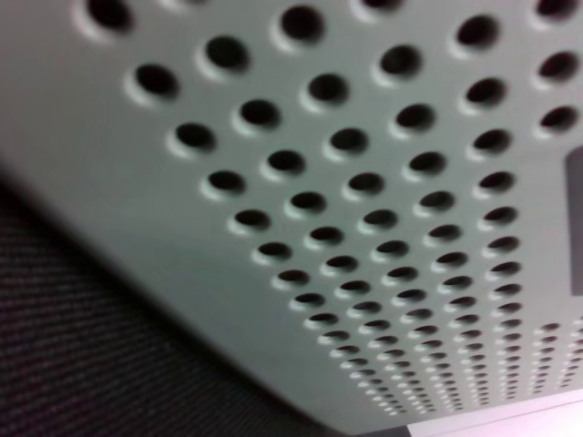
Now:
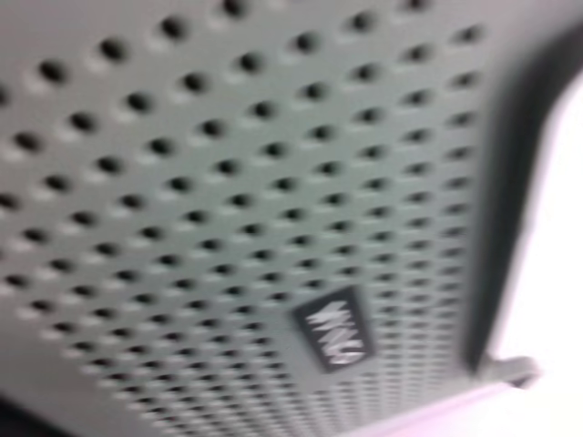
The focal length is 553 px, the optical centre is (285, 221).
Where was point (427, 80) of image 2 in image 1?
out of view
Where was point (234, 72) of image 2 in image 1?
out of view
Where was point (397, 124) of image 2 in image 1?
out of view
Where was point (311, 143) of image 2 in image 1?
out of view
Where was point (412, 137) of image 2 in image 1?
out of view
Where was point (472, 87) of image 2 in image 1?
out of view
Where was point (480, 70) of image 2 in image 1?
out of view
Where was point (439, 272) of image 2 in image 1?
out of view
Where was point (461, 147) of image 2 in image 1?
out of view
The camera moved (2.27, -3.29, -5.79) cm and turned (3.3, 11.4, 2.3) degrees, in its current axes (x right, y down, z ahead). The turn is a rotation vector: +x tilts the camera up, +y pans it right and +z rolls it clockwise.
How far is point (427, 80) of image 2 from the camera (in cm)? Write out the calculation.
Same point in image 1: out of view, so can't triangulate
Depth ≈ 11.8 cm
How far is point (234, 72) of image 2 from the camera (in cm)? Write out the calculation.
Same point in image 1: out of view, so can't triangulate
Depth ≈ 10.5 cm
